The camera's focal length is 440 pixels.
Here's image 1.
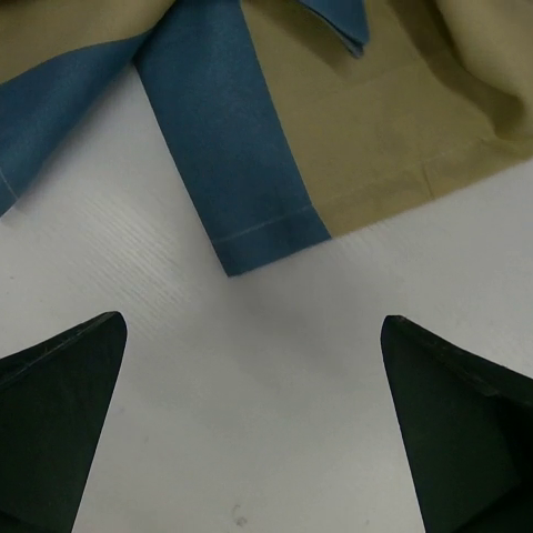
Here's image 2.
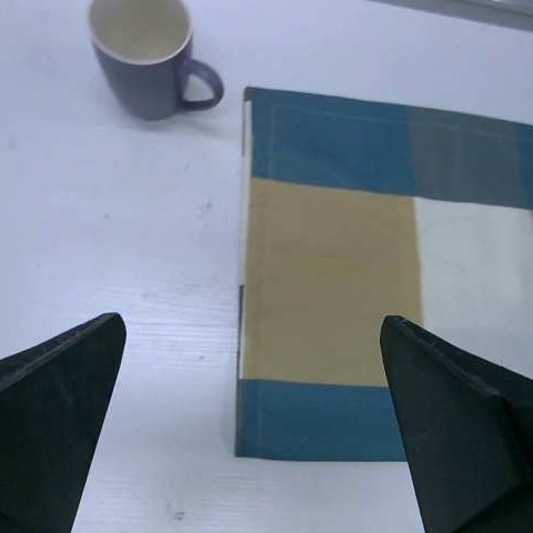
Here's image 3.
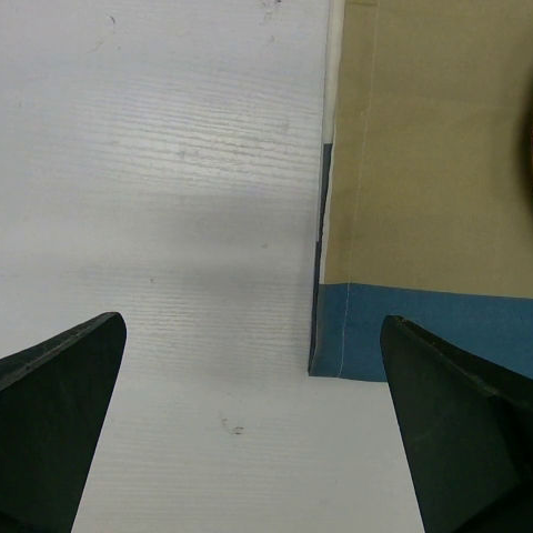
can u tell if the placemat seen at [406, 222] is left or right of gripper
right

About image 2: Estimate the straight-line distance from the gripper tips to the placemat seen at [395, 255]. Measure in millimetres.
317mm

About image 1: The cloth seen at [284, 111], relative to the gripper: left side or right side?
right

